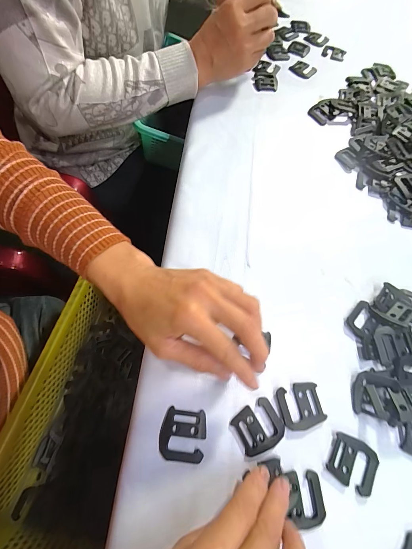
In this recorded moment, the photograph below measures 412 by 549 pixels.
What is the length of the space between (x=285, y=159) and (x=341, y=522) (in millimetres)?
400

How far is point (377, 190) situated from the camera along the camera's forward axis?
1.175ft

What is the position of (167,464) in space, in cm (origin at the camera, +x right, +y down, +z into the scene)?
(-3.1, 15.4, 22.0)

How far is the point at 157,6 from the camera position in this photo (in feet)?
1.484

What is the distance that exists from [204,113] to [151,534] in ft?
1.611

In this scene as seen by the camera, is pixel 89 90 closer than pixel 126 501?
No

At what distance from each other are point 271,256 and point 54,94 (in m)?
0.327

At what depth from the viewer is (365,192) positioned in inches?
14.21

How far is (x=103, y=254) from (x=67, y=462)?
0.305 metres

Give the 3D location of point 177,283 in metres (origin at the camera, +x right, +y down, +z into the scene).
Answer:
(-0.022, 0.007, 0.207)

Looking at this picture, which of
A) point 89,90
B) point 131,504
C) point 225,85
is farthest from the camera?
point 225,85

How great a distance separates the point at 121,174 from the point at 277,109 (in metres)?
0.324

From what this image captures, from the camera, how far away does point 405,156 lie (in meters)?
0.375

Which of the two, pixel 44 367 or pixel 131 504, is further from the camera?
pixel 44 367

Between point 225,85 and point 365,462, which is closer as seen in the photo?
point 365,462

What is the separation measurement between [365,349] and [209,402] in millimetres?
162

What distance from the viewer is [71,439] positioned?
0.359 m

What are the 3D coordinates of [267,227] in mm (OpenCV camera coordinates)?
(76, -58, 333)

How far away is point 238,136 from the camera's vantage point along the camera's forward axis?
40.0 cm

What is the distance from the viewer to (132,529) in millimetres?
203

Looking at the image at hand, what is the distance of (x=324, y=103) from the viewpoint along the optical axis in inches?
16.72

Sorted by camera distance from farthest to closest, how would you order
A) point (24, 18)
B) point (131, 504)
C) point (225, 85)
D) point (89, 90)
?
1. point (225, 85)
2. point (89, 90)
3. point (24, 18)
4. point (131, 504)

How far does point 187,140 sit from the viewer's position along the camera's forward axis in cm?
38.4
